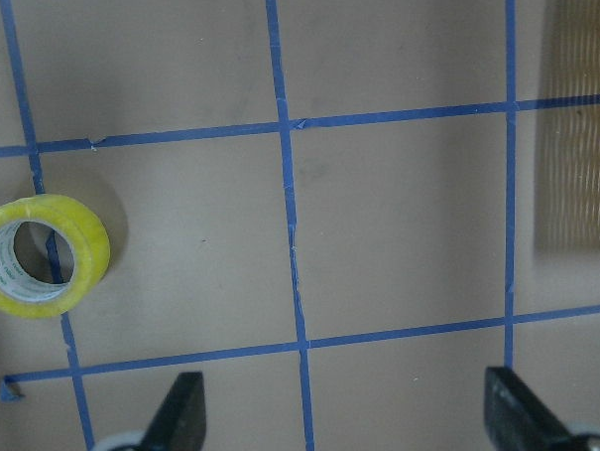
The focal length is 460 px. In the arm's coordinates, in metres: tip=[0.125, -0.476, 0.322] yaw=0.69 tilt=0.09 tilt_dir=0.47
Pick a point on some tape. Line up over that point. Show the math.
Tape: at (15, 292)
Spot straight below the gripper: (292, 228)
Error right in the picture ≈ -0.264 m
Error up in the picture ≈ -0.045 m
Picture right, in the arm's axes = (cos(yaw), sin(yaw)) = (cos(0.69), sin(0.69)) = (0.771, 0.637)
Picture up, in the arm's axes = (-sin(yaw), cos(yaw)) = (-0.637, 0.771)
Move = error right × picture right + error up × picture up = -0.264 × (0.771, 0.637) + (-0.045) × (-0.637, 0.771) = (-0.175, -0.203) m
Target = tip + move = (0.125, -0.476) + (-0.175, -0.203) = (-0.050, -0.679) m
Distance to move = √((-0.175)² + (-0.203)²) = 0.268 m
Already lined up (within 0.02 m)? 0.268 ≥ 0.02, so no
